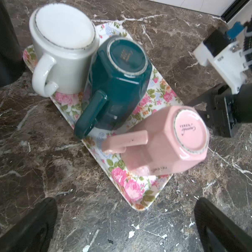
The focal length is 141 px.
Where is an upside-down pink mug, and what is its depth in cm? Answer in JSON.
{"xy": [163, 142], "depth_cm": 14.5}
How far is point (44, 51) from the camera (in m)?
0.17
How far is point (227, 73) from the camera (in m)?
0.21
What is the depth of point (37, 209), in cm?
8.0
